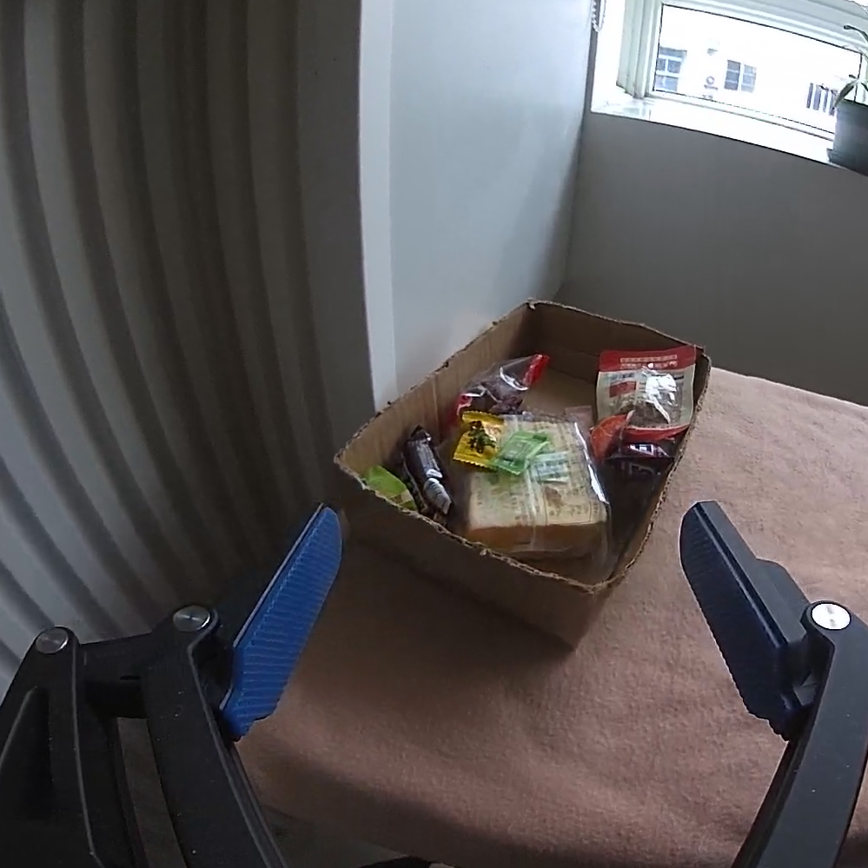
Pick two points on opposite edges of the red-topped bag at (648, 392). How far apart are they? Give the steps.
Real span: about 7.1 cm
Edges: (595, 391), (692, 394)
Span in pixels = sqrt((692 - 595)^2 + (394 - 391)^2) = 97 px
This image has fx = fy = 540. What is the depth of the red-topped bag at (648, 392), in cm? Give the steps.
Distance = focal length * real span / span in pixels = 540 * 7.1 / 97 = 39.5 cm
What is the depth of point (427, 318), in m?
0.416
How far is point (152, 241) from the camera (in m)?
0.273
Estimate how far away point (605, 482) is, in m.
0.363
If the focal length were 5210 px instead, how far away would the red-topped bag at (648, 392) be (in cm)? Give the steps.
Distance = focal length * real span / span in pixels = 5210 * 7.1 / 97 = 381.4 cm
